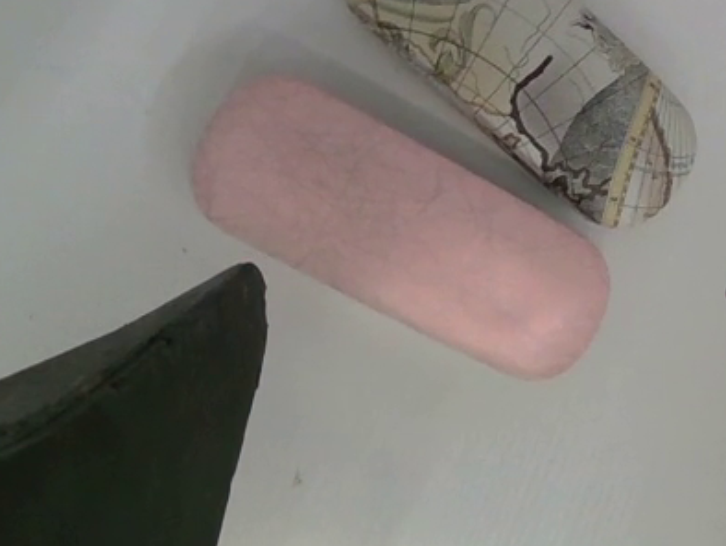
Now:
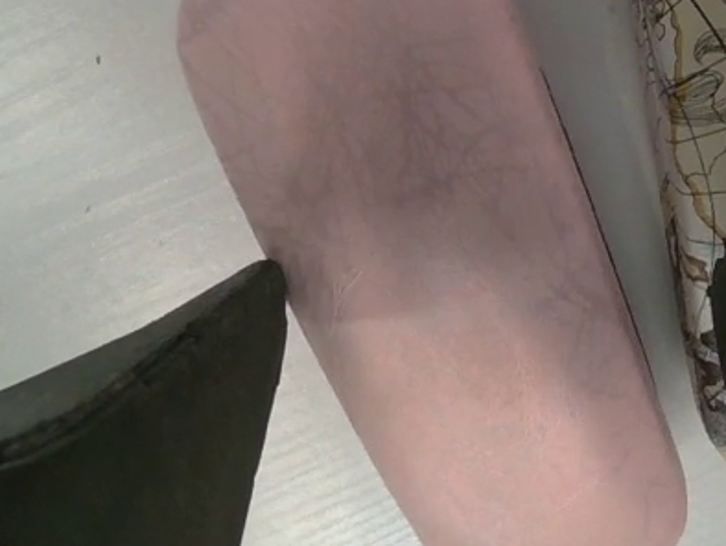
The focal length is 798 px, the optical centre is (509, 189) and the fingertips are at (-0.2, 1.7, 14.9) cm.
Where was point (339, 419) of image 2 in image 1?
[407, 332]
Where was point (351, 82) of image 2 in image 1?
[287, 159]
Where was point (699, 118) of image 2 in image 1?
[456, 74]
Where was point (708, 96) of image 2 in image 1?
[451, 62]
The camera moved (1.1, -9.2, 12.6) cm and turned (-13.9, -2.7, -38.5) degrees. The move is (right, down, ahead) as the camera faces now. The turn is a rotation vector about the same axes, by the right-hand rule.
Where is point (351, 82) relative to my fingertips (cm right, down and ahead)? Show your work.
In image 1: (287, 159)
Lens distortion: small
Corrected for the turn = (287, 159) rotated by (13.9, 2.7, 38.5) degrees = (447, -153)
Disparity in y = -153 − 82 = -235 px
Pixels from centre = -153 − 189 = -342 px
Depth = (focal length × move down − pixels from centre × move ahead) / disparity = (798 × (-9.2) − (-342) × 12.6) / (-235) = (-7341.6 − (-4309.2)) / (-235) = -3032.4 / (-235) = 12.9 cm
Right of the camera = (x − centre x) × depth / focal length = (351 − 509) × 12.9 / 798 = -2.6 cm
Down from the camera = (y − centre y) × depth / focal length = (82 − 189) × 12.9 / 798 = -1.7 cm
Offset = (right, down, depth) − fingertips = (-2.6, -1.7, 12.9) − (-0.2, 1.7, 14.9) = (-2.4, -3.4, -2.0) cm
Between the fingers? no
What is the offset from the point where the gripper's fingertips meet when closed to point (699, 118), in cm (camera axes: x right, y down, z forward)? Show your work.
In image 1: (456, 74)
Lens distortion: small
Corrected for the turn = (456, 74) rotated by (13.9, 2.7, 38.5) degrees = (643, -116)
Disparity in y = -116 − 118 = -234 px
Pixels from centre = -116 − 189 = -305 px
Depth = (focal length × move down − pixels from centre × move ahead) / disparity = (798 × (-9.2) − (-305) × 12.6) / (-234) = (-7341.6 − (-3843)) / (-234) = -3498.6 / (-234) = 15.0 cm
Right of the camera = (x − centre x) × depth / focal length = (699 − 509) × 15.0 / 798 = 3.6 cm
Down from the camera = (y − centre y) × depth / focal length = (118 − 189) × 15.0 / 798 = -1.3 cm
Offset = (right, down, depth) − fingertips = (3.6, -1.3, 15.0) − (-0.2, 1.7, 14.9) = (3.8, -3.0, 0.1) cm
Between the fingers? no
